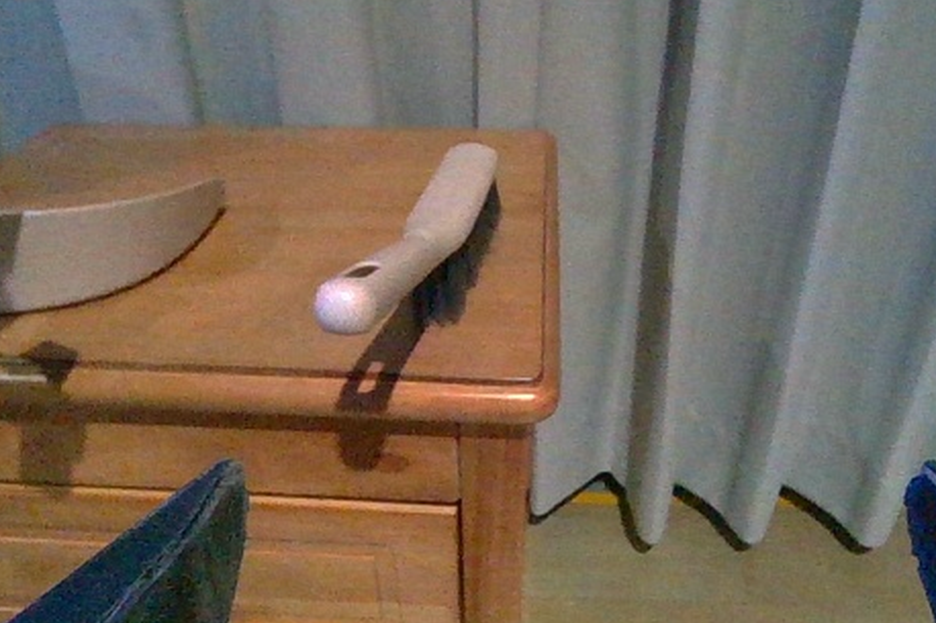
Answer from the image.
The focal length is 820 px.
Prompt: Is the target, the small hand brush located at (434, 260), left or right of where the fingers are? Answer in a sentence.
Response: Horizontally, the small hand brush located at (434, 260) is offset from the gripper to the left.

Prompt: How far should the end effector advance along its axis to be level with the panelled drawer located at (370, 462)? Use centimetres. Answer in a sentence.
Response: Along where the gripper points, the separation between its tips and the panelled drawer located at (370, 462) is 28.1 centimetres.

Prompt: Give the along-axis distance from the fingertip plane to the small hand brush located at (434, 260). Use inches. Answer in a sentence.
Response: Measured along the approach axis, the fingertips are short of the small hand brush located at (434, 260) by 11.9 inches.

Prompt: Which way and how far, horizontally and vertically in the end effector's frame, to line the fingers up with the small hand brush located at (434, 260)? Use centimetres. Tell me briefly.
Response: Go 4.6 centimetres to the left and 12.0 centimetres down.

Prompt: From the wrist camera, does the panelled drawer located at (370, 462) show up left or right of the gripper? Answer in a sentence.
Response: Relative to the end effector, the panelled drawer located at (370, 462) falls on the left.

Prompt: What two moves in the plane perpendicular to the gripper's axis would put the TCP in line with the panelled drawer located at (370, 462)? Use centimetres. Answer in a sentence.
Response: It's 8.5 centimetres to the left and 23.7 centimetres down in the gripper's frame.

